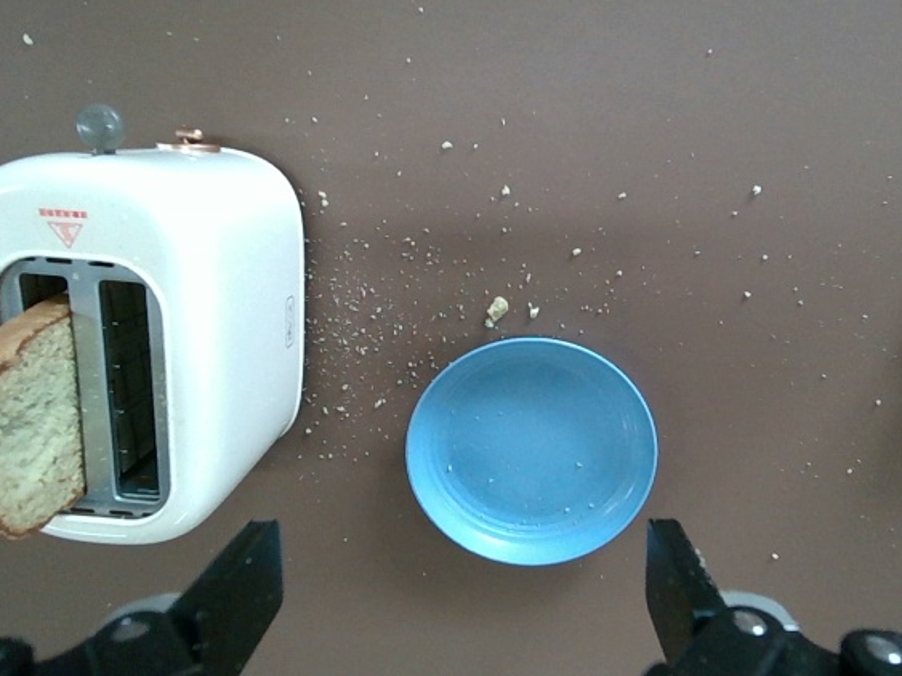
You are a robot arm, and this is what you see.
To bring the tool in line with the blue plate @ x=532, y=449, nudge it right.
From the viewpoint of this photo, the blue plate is 20.0 in away.
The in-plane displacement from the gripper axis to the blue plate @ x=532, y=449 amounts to 1.3 in right and 3.6 in down.
